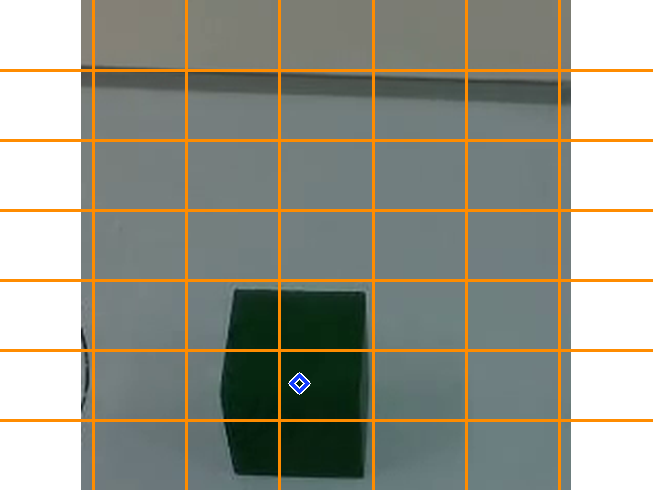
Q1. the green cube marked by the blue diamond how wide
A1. about 0.050 m

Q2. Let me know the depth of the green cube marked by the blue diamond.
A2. about 0.429 m

